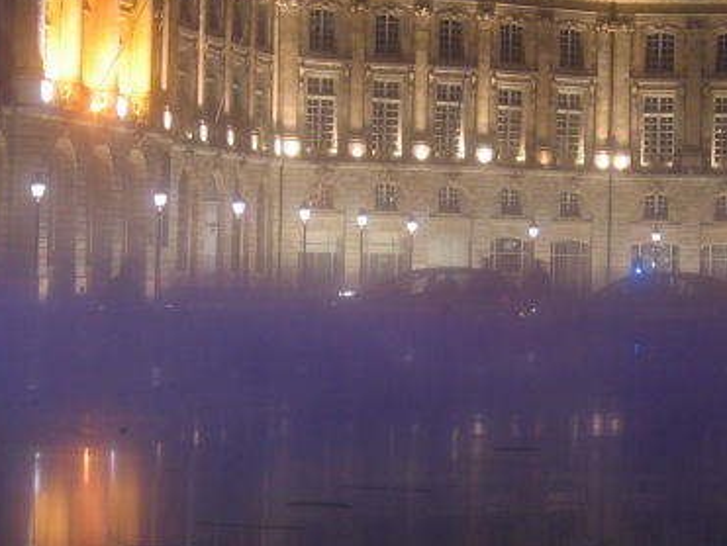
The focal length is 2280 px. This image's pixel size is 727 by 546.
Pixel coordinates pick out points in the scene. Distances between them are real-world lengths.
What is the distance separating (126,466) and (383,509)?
4.70 m

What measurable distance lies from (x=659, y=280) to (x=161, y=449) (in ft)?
174

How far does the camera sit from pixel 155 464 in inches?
988

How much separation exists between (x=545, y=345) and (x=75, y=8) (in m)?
23.9

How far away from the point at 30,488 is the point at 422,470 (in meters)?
4.84

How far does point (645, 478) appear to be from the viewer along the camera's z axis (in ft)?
80.2

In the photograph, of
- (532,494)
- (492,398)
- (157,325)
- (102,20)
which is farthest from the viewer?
(102,20)

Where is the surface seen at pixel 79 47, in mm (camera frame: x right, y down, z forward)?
(-9251, -7336, 73956)

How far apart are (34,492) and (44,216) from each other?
5008 centimetres

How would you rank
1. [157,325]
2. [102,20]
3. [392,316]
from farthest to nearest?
[102,20], [392,316], [157,325]

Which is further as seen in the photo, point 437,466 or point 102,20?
point 102,20

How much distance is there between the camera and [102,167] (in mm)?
75437

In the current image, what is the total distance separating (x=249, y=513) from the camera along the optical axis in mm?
20397

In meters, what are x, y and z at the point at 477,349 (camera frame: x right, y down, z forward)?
(2.67, 1.79, 53.76)

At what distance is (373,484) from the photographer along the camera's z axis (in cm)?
2340

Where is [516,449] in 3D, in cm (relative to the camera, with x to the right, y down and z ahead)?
(189, 218, 2833)

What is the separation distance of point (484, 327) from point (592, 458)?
29315 mm

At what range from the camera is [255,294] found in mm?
74973

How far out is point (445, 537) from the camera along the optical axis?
19.1 meters

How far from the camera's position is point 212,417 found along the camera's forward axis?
33.2 metres

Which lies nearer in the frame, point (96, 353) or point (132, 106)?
point (96, 353)

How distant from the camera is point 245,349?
1851 inches

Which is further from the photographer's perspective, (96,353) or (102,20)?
(102,20)
